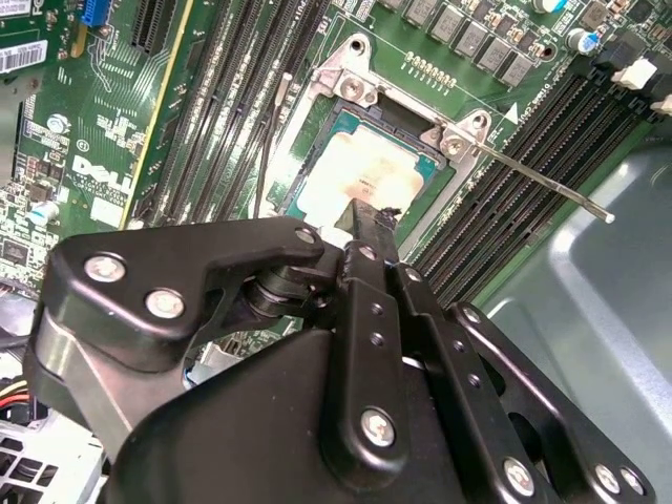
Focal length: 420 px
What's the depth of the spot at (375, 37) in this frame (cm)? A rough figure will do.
15 cm.
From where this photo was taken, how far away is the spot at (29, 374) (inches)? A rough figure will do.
3 in.
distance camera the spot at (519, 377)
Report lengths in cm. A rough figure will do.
10 cm.
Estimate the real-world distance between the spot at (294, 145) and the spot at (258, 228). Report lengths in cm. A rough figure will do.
8 cm.
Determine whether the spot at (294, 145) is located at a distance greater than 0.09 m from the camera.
Yep.
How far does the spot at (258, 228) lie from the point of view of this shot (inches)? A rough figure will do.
4 in.
